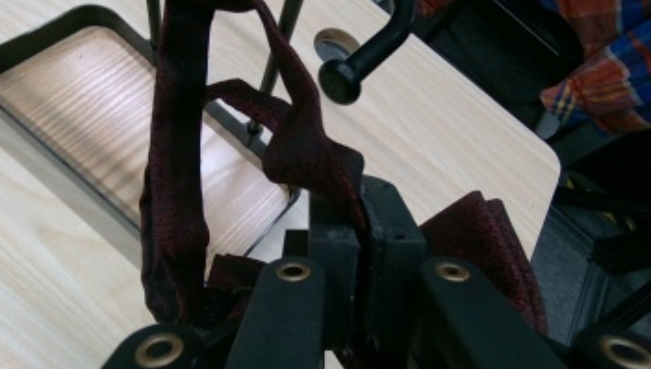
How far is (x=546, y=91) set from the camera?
0.914m

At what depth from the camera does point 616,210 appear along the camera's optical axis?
123.4 cm

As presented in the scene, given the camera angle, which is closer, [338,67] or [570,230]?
[338,67]

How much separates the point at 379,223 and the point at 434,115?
325 millimetres

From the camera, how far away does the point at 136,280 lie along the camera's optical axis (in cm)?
24.3

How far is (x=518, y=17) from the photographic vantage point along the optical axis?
0.955 metres

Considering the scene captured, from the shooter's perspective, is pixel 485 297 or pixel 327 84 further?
pixel 327 84

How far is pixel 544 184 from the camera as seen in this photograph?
404 mm

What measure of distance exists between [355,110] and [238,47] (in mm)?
114

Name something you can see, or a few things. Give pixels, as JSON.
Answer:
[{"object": "dark red bow tie", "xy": [177, 162]}]

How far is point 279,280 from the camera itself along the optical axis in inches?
2.74

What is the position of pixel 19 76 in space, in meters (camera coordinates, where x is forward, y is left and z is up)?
(0.257, 0.201, 0.071)

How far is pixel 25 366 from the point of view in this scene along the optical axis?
20.9 centimetres

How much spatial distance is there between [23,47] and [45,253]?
136mm

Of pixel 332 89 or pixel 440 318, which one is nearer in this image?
pixel 440 318

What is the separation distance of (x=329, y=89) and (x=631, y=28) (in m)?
0.955

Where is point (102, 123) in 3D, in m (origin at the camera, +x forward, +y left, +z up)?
(0.265, 0.150, 0.041)

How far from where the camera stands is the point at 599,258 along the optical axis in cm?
133.6
